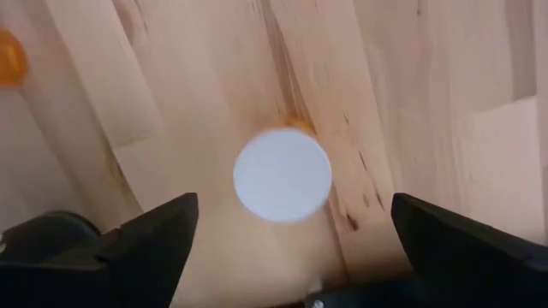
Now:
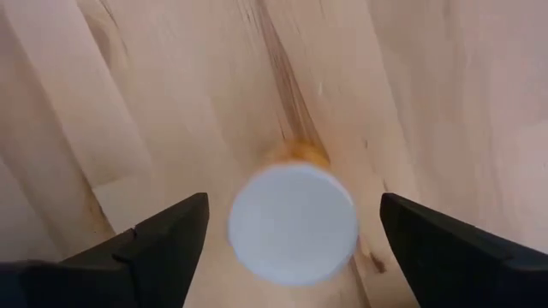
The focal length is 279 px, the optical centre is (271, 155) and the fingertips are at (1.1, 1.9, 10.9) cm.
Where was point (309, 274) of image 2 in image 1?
[293, 209]
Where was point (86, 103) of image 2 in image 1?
[109, 74]
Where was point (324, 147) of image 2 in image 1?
[312, 121]
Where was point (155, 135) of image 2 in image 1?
[168, 102]
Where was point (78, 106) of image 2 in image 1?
[103, 77]
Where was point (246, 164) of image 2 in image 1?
[246, 132]
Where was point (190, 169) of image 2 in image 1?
[198, 134]
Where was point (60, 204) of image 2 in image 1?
[84, 162]
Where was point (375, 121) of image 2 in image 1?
[355, 101]
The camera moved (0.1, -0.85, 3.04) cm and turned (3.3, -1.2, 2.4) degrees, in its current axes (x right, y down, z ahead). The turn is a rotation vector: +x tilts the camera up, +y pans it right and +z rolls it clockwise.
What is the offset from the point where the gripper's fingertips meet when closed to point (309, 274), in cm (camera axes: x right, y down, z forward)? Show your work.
Match in image 1: (293, 209)
Lens distortion: small
Without the rotation = (293, 209) rotated by (-3.3, 1.2, -2.4) degrees = (302, 225)
Parallax in y = 225 - 274 = -49 px
Pixels from centre = 225 - 155 = 70 px
Depth = (focal length × move down - pixels from centre × move ahead) / parallax = (279 × (-0.85) - 70 × 3.04) / (-49) = (-237.15 - 212.8) / (-49) = -449.95 / (-49) = 9.2 cm
Right of the camera = (x - centre x) × depth / focal length = (309 - 271) × 9.2 / 279 = 1.3 cm
Down from the camera = (y - centre y) × depth / focal length = (274 - 155) × 9.2 / 279 = 3.9 cm
From the fingertips = (right, down, depth) - fingertips = (1.3, 3.9, 9.2) - (1.1, 1.9, 10.9) = (0.2, 2.0, -1.7) cm
Would closing now pinch that exact spot? maybe
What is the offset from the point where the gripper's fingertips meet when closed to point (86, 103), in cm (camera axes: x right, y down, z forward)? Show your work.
Match in image 1: (109, 74)
Lens distortion: small
Without the rotation = (109, 74) rotated by (-3.3, 1.2, -2.4) degrees = (116, 99)
Parallax in x = 116 - 86 = 30 px
Pixels from centre = 116 - 271 = -155 px
Depth = (focal length × move right - pixels from centre × move ahead) / parallax = (279 × 0.1 - (-155) × 3.04) / 30 = (27.9 - (-471.2)) / 30 = 499.1 / 30 = 16.6 cm
Right of the camera ≈ -11.2 cm
Down from the camera ≈ -3.2 cm
From the fingertips = (right, down, depth) - fingertips = (-11.2, -3.2, 16.6) - (1.1, 1.9, 10.9) = (-12.3, -5.1, 5.7) cm
Would closing now pinch that exact spot? no
